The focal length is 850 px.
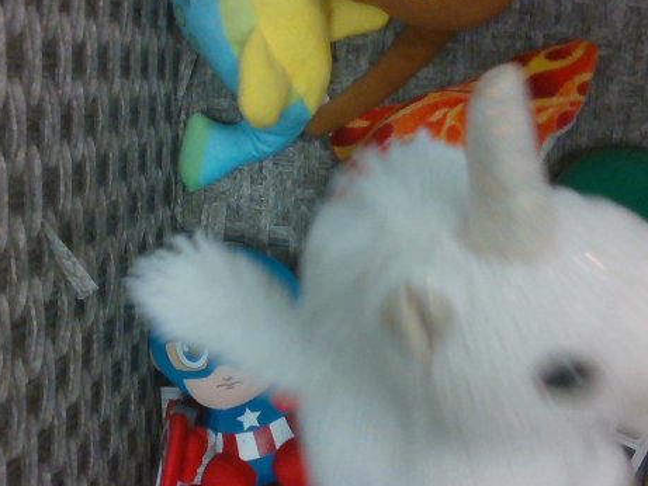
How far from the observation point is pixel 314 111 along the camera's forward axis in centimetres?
50.9

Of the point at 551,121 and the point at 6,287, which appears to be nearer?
the point at 6,287

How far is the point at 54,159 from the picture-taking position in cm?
38.6

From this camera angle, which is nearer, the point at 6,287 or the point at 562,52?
the point at 6,287

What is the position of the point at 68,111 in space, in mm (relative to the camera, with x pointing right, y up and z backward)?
(-120, 62, -396)

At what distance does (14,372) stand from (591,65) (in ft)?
1.151

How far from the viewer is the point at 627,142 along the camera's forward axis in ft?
1.722

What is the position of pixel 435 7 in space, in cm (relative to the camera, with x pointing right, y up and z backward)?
(5.9, 12.5, -45.4)

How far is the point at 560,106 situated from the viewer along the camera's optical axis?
1.599ft

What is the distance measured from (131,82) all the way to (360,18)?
141 mm

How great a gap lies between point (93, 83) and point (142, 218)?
103 mm

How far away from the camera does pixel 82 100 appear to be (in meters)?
0.410

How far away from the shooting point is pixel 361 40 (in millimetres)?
526

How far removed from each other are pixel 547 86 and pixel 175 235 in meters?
0.248

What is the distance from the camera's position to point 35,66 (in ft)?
1.191

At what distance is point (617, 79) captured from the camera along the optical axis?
0.518 meters

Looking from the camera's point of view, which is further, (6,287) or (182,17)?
(182,17)

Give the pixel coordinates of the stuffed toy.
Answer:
(501,368)
